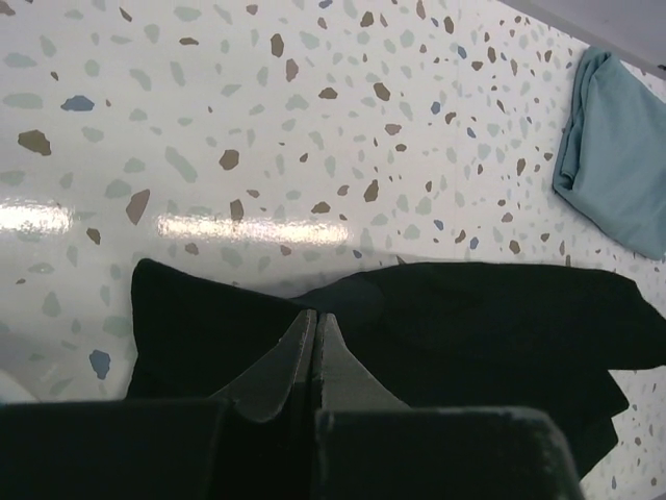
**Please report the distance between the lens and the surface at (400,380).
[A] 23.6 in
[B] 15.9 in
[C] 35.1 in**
[B] 15.9 in

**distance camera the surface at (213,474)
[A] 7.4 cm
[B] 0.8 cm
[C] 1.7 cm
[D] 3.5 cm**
[D] 3.5 cm

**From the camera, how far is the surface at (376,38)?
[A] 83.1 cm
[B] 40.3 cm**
[B] 40.3 cm

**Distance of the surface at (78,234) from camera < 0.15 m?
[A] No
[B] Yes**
[A] No

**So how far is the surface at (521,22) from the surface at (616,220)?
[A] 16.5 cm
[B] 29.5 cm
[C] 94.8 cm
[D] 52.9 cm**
[B] 29.5 cm

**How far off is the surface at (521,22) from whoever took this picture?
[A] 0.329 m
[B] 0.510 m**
[B] 0.510 m

